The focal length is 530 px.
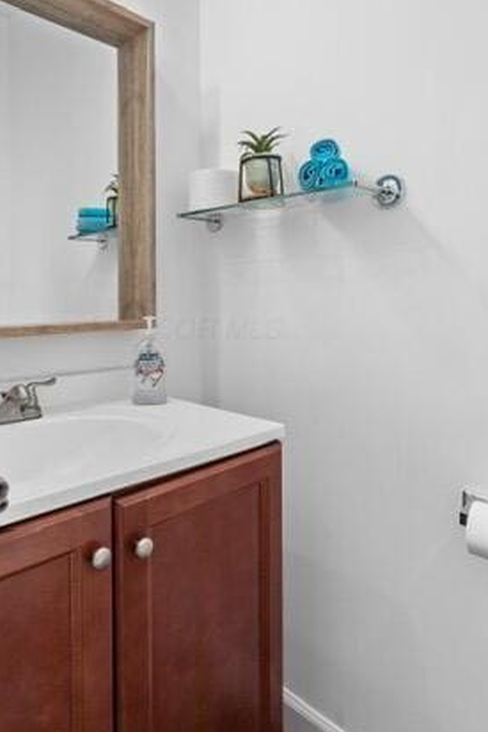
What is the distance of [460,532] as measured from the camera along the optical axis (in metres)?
1.13

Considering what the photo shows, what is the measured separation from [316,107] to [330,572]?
113cm

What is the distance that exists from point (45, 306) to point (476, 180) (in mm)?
960

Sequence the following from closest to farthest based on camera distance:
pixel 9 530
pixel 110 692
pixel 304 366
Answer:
pixel 9 530
pixel 110 692
pixel 304 366

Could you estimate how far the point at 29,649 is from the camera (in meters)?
0.70

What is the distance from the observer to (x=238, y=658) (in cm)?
105

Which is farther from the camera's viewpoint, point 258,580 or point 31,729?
point 258,580

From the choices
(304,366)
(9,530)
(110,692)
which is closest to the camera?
(9,530)

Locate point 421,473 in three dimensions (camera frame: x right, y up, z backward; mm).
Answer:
(370, -221, -1176)

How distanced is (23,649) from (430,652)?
0.86 m

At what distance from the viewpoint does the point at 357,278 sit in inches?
48.5

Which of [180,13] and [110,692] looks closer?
[110,692]

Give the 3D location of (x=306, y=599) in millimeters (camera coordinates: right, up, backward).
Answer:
(153, -589, -1427)

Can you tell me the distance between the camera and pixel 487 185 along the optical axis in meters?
1.01

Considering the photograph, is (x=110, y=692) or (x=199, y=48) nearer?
(x=110, y=692)

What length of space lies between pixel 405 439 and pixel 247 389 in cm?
46

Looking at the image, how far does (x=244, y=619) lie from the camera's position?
3.46 feet

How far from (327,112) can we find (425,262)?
441mm

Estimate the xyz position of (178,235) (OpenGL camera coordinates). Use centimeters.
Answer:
(-19, 38, -150)

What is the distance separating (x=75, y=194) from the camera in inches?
50.7

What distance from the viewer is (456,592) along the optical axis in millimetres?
1147

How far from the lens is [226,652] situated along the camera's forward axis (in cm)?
102

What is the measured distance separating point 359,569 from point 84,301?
919 mm
